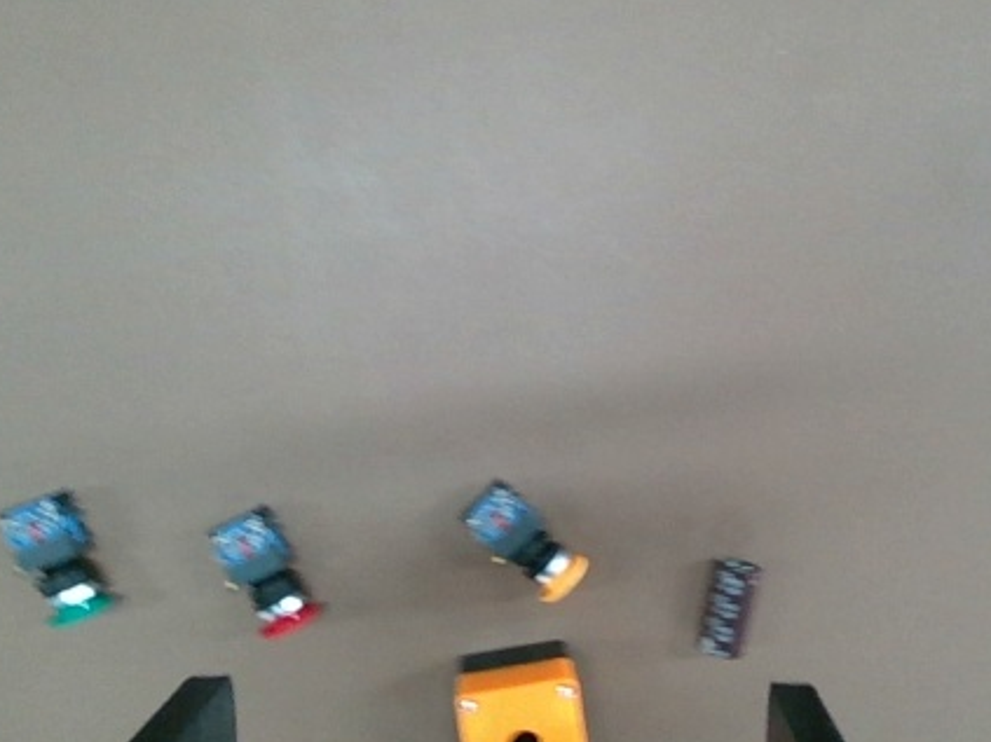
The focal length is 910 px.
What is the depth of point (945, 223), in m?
0.61
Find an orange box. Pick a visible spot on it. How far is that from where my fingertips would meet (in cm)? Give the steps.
Where the fingertips would meet: at (510, 705), depth: about 16.4 cm
Orange box: at (521, 701), depth: about 55.2 cm
Forward = object depth - fingertip depth = 55.2 - 16.4 = 38.8 cm
Right of the fingertips: about -1.9 cm
Down from the fingertips: about 13.9 cm
Total distance = sqrt(forward^2 + right^2 + down^2) = sqrt(38.8^2 + (-1.9)^2 + 13.9^2) = 41.3 cm
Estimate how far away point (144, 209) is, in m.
0.56
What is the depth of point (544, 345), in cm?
59.1
